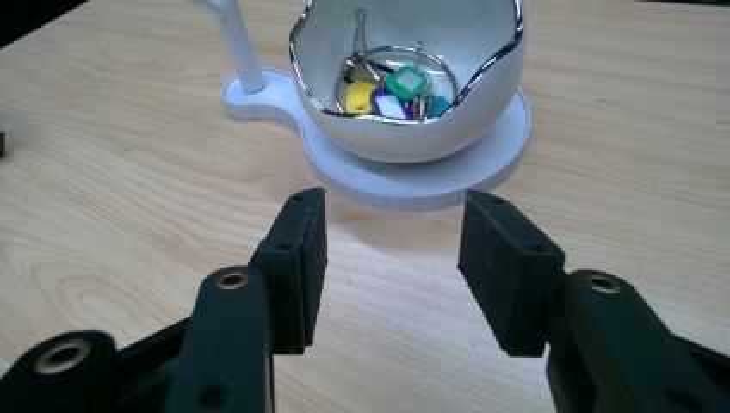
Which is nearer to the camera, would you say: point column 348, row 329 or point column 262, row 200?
point column 348, row 329
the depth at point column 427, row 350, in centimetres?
18.7
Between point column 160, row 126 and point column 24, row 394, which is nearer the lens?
point column 24, row 394
